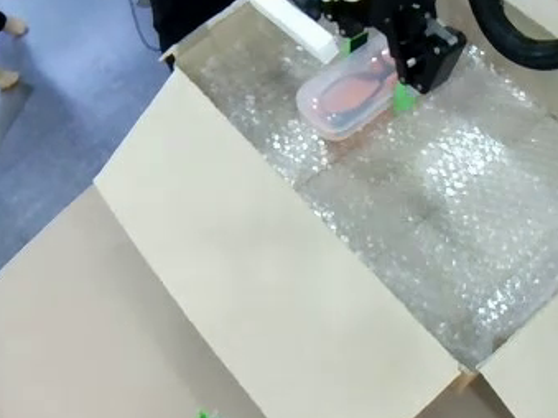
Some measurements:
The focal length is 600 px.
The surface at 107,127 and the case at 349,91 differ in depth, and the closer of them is the case at 349,91.
